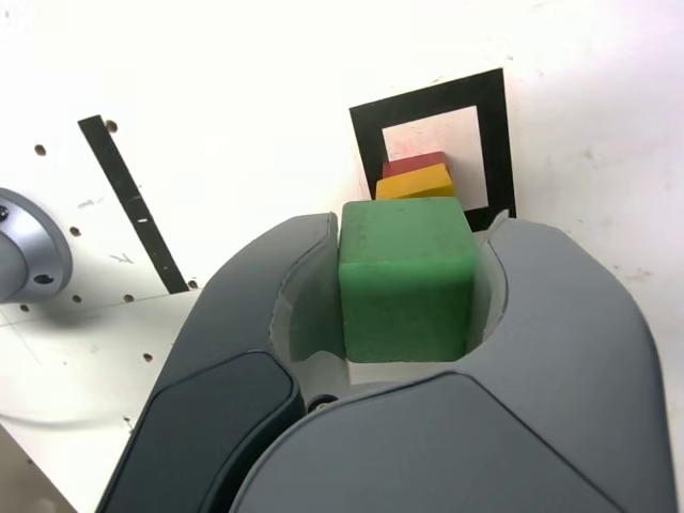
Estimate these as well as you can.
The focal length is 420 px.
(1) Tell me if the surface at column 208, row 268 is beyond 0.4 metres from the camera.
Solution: Nope
